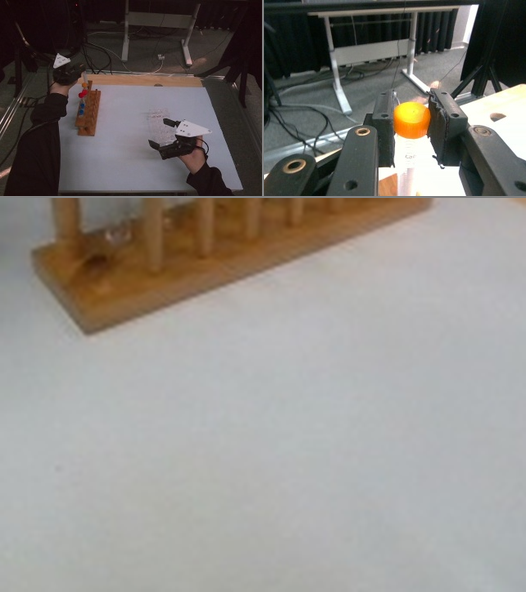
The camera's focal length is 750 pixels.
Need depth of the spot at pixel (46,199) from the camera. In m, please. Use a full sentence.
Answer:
Along the camera's viewing axis, the spot at pixel (46,199) is 0.462 metres out.
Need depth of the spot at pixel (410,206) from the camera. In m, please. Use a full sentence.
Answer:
Along the camera's viewing axis, the spot at pixel (410,206) is 0.457 metres out.
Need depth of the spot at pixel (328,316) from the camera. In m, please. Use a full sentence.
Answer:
Along the camera's viewing axis, the spot at pixel (328,316) is 0.385 metres out.
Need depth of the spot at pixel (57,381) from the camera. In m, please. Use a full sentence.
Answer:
Along the camera's viewing axis, the spot at pixel (57,381) is 0.340 metres out.
